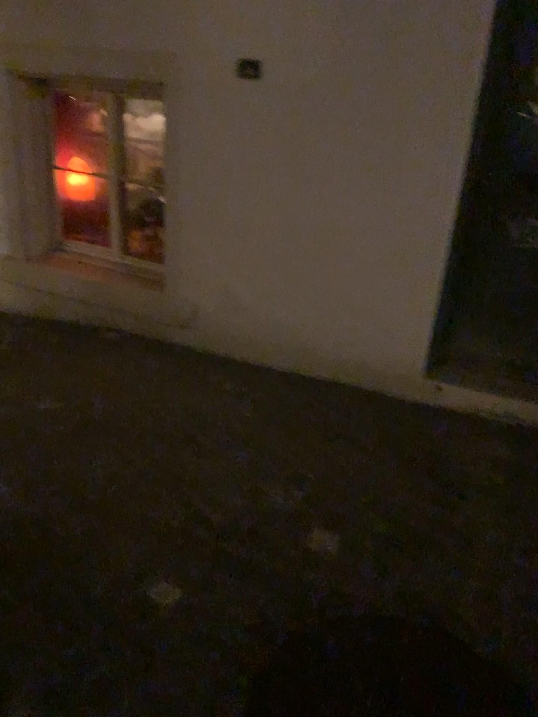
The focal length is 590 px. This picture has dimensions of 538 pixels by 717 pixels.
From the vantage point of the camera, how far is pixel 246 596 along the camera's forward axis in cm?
169

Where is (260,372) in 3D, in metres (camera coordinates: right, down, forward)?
(-0.04, 0.11, 2.97)

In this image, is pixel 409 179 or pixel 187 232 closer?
pixel 409 179

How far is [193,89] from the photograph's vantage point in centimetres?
275

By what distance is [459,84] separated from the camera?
227cm

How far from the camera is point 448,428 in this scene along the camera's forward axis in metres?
2.53

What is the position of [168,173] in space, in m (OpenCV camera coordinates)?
(-0.50, -0.88, 2.95)

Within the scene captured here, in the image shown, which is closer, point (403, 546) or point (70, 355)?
point (403, 546)

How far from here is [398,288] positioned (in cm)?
264

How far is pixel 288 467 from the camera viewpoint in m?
2.25

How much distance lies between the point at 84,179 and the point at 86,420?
1.87 metres

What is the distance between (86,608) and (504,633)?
1.14m

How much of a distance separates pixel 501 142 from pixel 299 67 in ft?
2.97

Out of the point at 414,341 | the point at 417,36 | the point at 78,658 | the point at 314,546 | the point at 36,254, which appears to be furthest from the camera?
the point at 36,254

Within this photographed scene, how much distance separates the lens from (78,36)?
2.87m

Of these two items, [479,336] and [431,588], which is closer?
[431,588]

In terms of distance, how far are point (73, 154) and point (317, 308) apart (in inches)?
83.6

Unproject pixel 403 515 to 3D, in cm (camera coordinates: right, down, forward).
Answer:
(47, 57, 203)

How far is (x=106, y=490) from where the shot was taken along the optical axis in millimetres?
2111

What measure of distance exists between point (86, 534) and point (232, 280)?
152 cm

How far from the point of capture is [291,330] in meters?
2.95

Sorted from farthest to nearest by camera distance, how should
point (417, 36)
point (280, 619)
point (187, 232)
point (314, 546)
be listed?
point (187, 232)
point (417, 36)
point (314, 546)
point (280, 619)

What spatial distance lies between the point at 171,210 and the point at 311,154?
814mm
